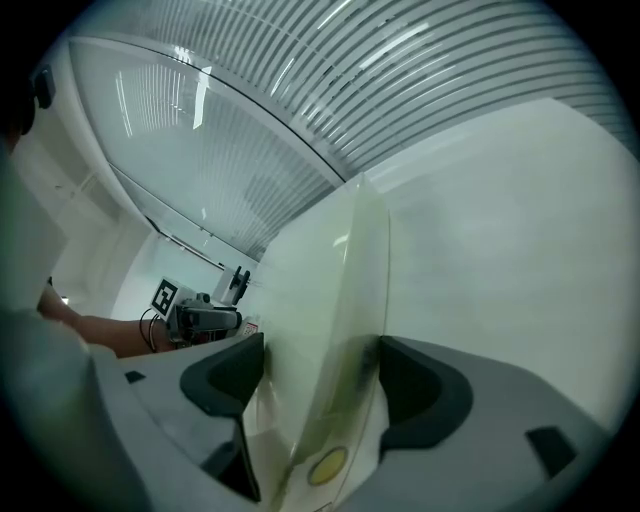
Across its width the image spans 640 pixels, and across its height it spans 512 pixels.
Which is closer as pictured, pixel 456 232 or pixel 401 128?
pixel 456 232

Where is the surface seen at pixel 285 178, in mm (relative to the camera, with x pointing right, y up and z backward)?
(-110, 244, -438)

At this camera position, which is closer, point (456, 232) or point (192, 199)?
point (456, 232)

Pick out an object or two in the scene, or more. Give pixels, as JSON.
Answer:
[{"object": "folder", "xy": [320, 300]}]

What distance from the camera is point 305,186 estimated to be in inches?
17.58

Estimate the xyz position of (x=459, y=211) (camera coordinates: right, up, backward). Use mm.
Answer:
(139, 45, -117)

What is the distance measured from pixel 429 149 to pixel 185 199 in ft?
3.67

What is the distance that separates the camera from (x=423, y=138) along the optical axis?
22.6cm

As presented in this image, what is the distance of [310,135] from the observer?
0.30 metres

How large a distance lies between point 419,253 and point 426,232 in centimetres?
2.7

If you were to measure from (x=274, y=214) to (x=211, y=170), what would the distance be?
313mm

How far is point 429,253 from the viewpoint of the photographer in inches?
4.97

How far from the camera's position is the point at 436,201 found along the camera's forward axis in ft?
0.48

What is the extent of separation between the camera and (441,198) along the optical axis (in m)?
0.14

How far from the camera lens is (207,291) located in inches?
90.20

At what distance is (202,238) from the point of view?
1.14 m

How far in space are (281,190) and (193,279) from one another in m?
2.76

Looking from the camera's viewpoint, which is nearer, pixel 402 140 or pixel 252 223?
pixel 402 140
